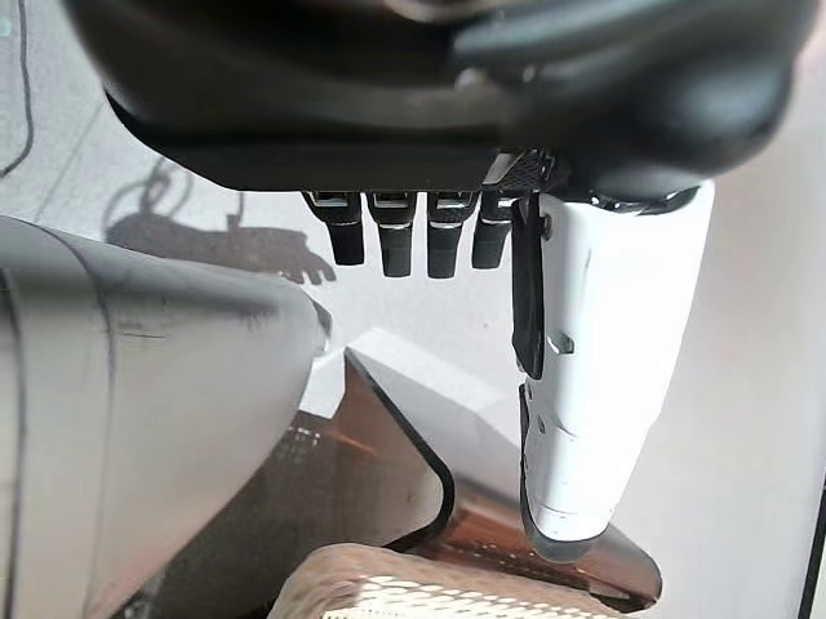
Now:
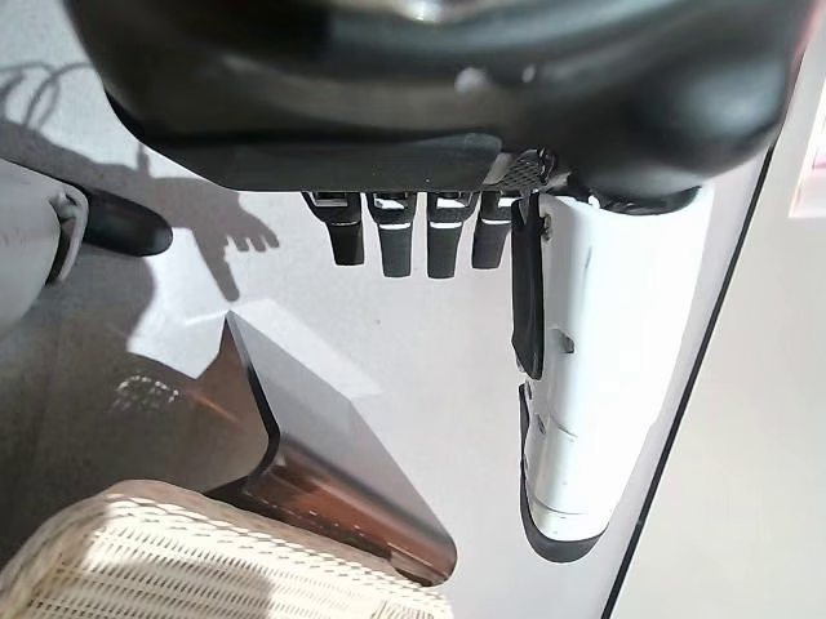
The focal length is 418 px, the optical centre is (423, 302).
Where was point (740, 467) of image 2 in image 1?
out of view
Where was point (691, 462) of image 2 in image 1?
out of view
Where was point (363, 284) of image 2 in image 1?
[462, 291]
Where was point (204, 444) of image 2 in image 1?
[352, 480]
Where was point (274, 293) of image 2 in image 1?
[382, 321]
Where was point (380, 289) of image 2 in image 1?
[478, 292]
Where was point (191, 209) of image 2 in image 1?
[292, 259]
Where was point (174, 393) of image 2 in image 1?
[316, 437]
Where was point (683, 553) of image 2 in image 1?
out of view
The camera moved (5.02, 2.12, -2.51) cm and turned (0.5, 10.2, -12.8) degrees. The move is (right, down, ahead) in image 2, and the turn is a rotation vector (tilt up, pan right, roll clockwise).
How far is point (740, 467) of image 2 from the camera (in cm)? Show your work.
In image 1: out of view, so can't triangulate
Depth ≈ 154.4 cm
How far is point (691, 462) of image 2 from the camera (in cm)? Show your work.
In image 1: out of view, so can't triangulate
Depth ≈ 147.5 cm
